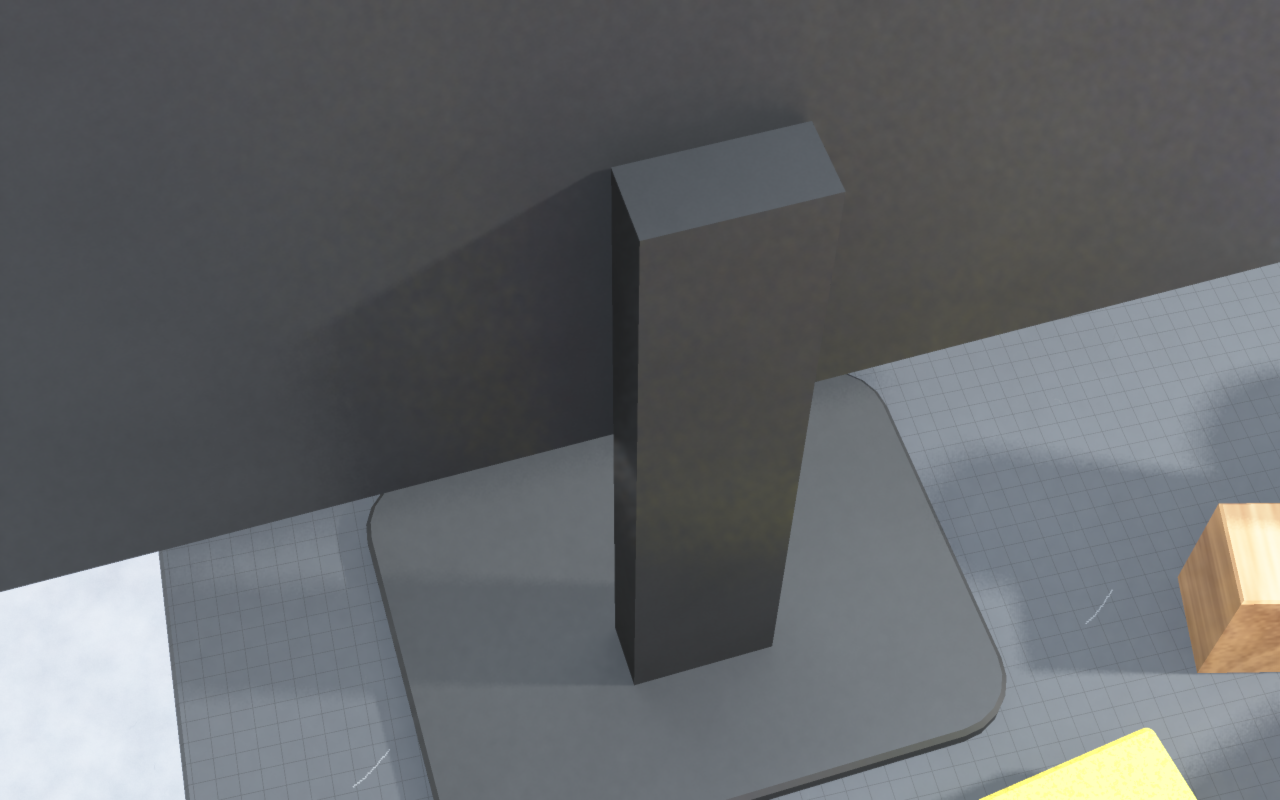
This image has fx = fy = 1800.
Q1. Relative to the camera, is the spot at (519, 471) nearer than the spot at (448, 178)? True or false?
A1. false

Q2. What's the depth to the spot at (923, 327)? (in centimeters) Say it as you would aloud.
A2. fifty-eight centimetres

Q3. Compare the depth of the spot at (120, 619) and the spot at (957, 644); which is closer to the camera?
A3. the spot at (957, 644)

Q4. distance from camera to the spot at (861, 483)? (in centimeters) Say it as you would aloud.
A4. seventy-three centimetres

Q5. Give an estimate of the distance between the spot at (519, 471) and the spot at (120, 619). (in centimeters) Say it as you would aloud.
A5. eighty-eight centimetres

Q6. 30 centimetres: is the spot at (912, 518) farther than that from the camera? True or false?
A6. true

